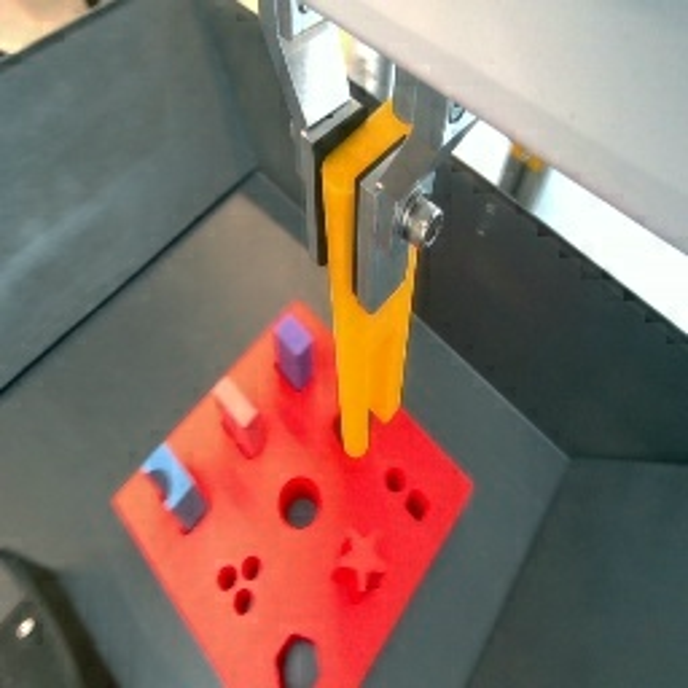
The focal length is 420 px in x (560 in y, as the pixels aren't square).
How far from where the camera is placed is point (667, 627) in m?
0.303

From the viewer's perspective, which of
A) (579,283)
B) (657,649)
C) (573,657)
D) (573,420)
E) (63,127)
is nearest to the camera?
(657,649)

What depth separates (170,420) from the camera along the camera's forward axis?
1.481 feet

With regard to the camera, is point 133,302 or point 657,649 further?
point 133,302

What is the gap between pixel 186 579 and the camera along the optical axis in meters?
0.344

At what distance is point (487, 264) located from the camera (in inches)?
16.99

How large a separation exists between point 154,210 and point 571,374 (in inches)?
19.79

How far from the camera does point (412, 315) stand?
0.516 metres

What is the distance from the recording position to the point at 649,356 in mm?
360

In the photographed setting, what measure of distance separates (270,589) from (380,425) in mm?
147

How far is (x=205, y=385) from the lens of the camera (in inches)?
18.48

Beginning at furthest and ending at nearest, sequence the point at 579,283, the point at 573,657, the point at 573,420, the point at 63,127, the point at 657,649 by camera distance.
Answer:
1. the point at 63,127
2. the point at 573,420
3. the point at 579,283
4. the point at 573,657
5. the point at 657,649

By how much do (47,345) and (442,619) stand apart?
475 millimetres

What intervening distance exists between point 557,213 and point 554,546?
9.83 inches

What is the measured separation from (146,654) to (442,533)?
27.1 cm

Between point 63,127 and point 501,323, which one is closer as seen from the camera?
point 501,323

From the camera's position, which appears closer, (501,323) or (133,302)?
(501,323)

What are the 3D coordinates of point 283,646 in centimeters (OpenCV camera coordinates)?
(-4.2, 18.2, 33.4)

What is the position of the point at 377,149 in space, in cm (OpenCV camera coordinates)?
(1.3, -4.6, 13.1)

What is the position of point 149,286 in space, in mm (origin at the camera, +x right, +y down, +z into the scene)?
(-233, -54, 521)

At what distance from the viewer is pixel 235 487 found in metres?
0.375

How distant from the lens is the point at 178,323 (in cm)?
50.0

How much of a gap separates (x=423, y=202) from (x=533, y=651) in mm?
348
